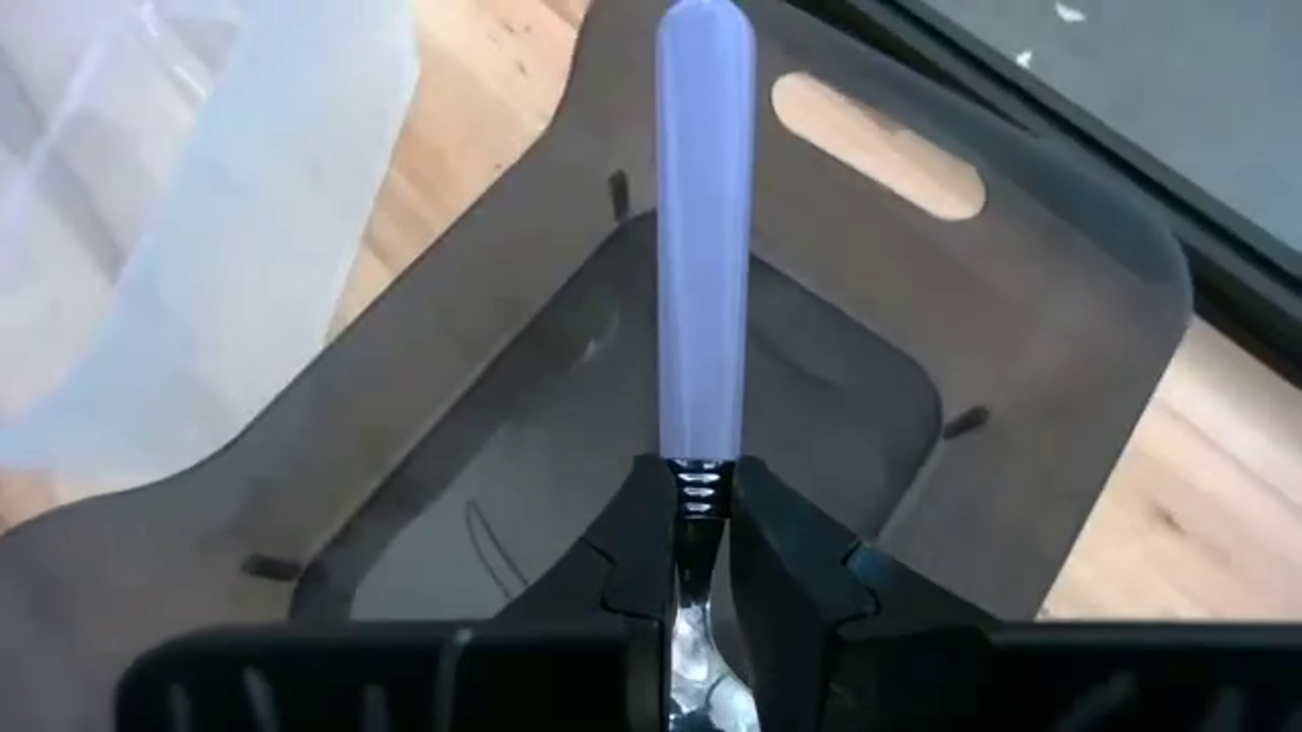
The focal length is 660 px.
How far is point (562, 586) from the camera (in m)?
0.06
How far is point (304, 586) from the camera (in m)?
0.18
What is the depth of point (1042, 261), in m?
0.21
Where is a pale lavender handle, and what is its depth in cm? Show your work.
Location: (706, 37)
Edge pixels: (660, 229), (749, 229)
Apparent span = 749 − 660 = 89 px
Real span ≈ 1.6 cm
Depth = focal length × real span / apparent span = 660 × 1.6 / 89 = 11.9 cm
